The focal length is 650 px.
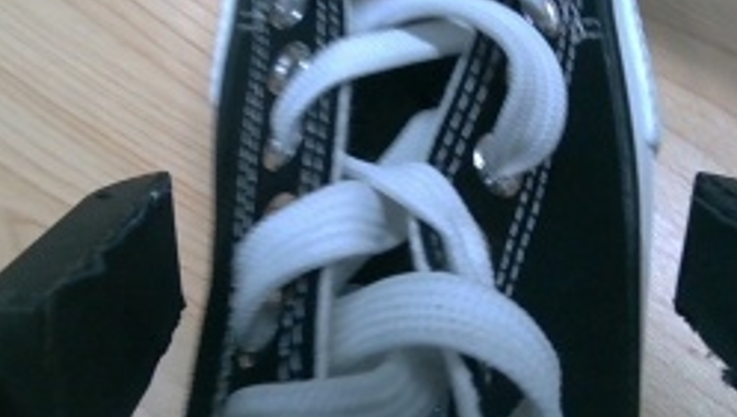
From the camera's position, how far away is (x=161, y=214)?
3.53 inches

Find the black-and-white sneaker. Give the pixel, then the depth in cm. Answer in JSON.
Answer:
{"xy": [427, 181], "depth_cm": 8.4}

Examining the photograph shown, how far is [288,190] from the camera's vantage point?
0.102m

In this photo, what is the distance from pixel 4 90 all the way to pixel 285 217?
13.9cm

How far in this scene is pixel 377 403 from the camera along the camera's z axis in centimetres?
7.7

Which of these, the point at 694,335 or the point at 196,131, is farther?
the point at 196,131

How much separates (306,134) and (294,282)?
3.0cm

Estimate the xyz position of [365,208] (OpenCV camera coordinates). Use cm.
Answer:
(0.0, 0.0, 8.2)

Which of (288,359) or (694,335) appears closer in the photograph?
(288,359)

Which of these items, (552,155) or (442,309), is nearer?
(442,309)

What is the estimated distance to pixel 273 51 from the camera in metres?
0.111

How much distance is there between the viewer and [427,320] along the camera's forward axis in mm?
77

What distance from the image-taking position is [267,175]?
104mm

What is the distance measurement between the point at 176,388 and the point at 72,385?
0.297 feet

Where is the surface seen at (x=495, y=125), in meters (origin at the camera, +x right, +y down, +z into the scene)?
(0.019, -0.012, 0.094)

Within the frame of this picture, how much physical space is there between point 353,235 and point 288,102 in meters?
0.034

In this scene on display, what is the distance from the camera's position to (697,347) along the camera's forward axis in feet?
0.452

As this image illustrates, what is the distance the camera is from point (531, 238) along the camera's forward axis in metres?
0.100
